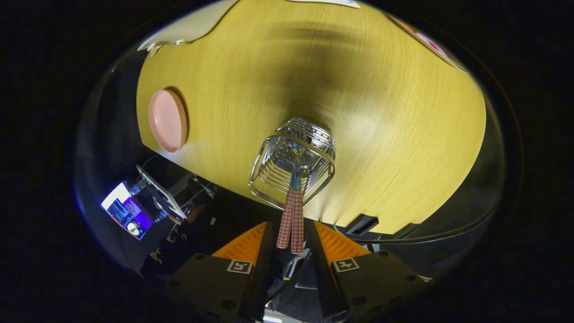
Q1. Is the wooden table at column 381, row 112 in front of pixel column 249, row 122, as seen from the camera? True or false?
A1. true

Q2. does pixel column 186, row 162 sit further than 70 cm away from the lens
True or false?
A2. false

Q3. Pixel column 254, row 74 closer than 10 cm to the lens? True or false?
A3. false

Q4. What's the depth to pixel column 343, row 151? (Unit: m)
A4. approximately 0.215 m

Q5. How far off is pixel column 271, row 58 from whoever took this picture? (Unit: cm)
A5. approximately 15.4 cm

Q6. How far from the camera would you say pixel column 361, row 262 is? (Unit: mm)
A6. approximately 58 mm

